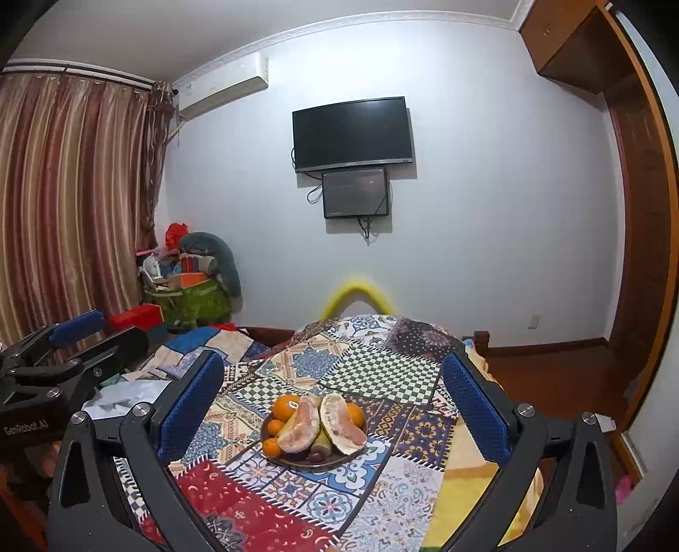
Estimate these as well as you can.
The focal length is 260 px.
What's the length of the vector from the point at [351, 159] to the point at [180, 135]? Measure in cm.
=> 160 cm
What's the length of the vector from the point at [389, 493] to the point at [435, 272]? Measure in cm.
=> 141 cm
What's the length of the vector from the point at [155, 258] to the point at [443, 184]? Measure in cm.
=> 212 cm
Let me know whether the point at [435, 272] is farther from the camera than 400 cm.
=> No
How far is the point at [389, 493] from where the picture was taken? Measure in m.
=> 0.27 m
